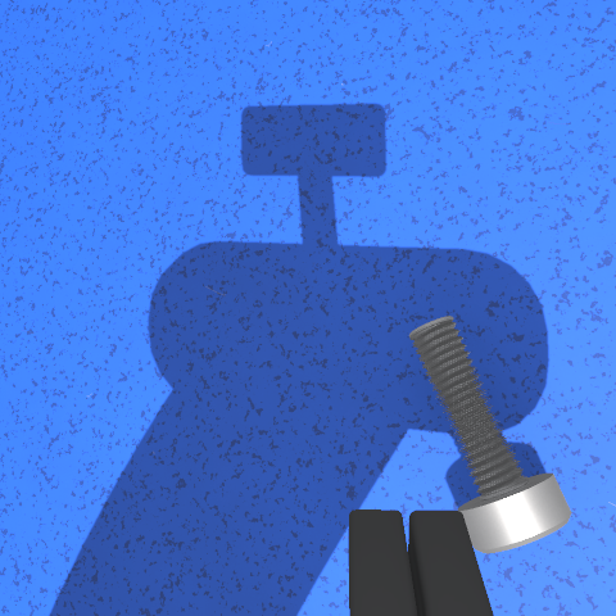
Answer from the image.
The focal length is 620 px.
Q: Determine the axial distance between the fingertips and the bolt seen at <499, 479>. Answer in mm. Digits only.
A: 117
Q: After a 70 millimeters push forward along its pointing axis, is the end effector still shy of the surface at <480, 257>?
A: yes
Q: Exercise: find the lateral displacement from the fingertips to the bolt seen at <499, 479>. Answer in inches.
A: right by 1.9
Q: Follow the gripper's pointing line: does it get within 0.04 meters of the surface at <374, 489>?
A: no
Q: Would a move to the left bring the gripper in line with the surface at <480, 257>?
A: no
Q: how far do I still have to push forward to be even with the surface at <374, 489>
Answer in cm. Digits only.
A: 14.8
